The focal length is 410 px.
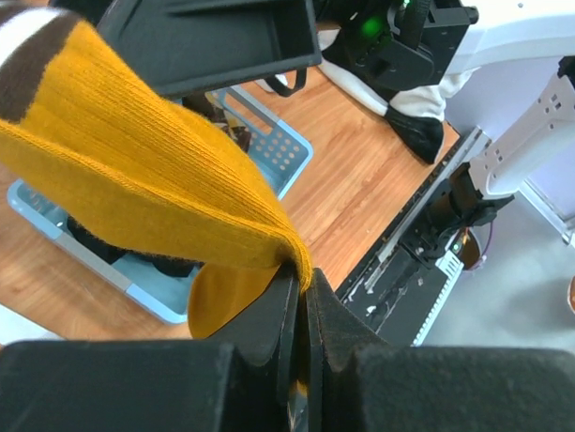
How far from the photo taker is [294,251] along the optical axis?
0.135 metres

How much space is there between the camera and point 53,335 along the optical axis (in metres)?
0.402

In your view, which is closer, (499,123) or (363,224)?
(363,224)

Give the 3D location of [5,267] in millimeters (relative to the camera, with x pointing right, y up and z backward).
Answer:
(-293, -53, -425)

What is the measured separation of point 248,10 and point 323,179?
512mm

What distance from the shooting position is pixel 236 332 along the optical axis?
82 mm

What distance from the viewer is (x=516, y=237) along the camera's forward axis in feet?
2.567

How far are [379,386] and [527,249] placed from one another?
88.5cm

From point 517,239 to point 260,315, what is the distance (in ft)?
2.717

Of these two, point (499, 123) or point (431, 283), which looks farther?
point (499, 123)

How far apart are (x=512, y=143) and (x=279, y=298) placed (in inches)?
19.17

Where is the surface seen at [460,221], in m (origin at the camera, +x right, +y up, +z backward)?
(0.273, -0.008, -0.631)

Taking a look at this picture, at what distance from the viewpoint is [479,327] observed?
64.8 cm

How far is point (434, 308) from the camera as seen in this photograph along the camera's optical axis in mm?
619

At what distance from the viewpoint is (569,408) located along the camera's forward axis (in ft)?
0.096

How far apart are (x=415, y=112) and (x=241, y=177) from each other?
679mm

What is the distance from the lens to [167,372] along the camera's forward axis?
0.106 ft

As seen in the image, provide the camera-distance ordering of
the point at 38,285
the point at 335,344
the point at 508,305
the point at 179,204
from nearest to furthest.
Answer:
the point at 335,344 → the point at 179,204 → the point at 38,285 → the point at 508,305

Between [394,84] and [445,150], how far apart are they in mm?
587

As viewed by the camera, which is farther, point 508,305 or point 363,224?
point 508,305

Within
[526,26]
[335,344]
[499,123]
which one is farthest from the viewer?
[499,123]

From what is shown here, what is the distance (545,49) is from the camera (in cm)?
30.1

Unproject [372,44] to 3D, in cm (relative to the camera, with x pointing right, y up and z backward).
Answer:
(5.4, 10.9, -25.6)
